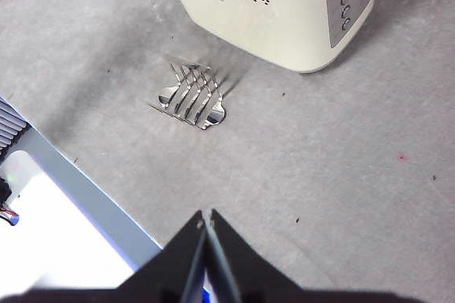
Aligning the claw with the toaster in the tool frame takes 3 inches right and 3 inches up.
The depth of the toaster is 14 inches.
